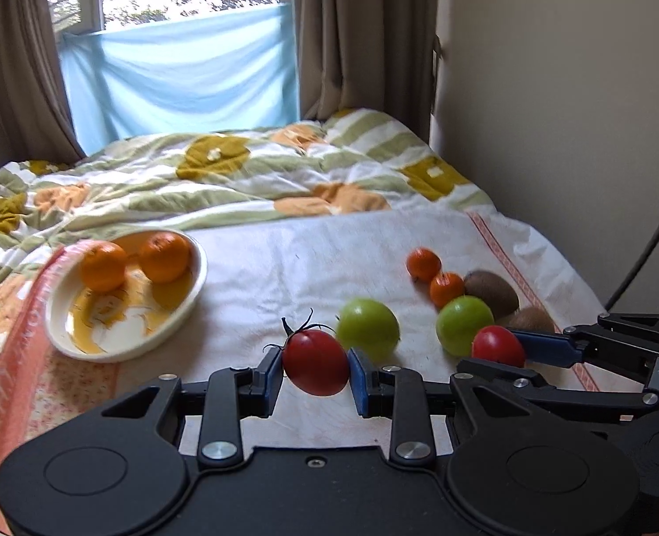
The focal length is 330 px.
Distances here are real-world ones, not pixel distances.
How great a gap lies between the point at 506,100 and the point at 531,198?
13.78 inches

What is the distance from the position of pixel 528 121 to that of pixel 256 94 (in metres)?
1.168

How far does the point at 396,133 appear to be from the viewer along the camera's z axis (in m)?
1.080

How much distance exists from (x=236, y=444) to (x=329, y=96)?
4.385ft

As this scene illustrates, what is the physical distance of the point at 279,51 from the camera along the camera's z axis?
1267 mm

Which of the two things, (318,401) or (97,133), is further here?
(97,133)

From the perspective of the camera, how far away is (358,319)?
0.257 meters

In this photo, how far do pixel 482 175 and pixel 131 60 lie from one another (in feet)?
5.274

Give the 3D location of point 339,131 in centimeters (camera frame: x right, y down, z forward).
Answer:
(4.0, -52.1, 118.1)

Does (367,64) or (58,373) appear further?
(367,64)

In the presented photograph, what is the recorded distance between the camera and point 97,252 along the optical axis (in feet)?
0.980

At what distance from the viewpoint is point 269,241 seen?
0.405m

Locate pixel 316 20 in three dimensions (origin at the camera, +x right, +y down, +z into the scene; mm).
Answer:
(-38, -951, 1000)

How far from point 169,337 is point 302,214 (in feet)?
1.683

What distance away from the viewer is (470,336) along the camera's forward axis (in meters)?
0.260

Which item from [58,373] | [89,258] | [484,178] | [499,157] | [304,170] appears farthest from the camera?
[484,178]

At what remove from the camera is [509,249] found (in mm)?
404

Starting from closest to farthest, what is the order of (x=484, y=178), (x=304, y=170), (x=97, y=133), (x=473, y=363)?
1. (x=473, y=363)
2. (x=304, y=170)
3. (x=484, y=178)
4. (x=97, y=133)

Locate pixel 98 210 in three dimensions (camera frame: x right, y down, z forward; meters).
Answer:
(-0.660, -0.174, 0.764)

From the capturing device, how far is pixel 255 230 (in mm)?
426

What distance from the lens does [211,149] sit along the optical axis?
976mm

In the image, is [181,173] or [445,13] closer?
[181,173]

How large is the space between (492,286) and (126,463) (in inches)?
13.13
